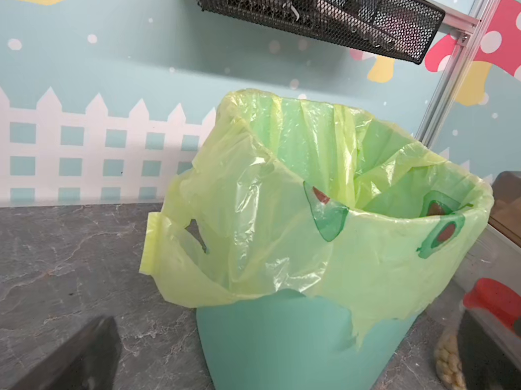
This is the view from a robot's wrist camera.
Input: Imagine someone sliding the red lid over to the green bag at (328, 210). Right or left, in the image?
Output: left
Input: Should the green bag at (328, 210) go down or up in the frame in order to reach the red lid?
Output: down
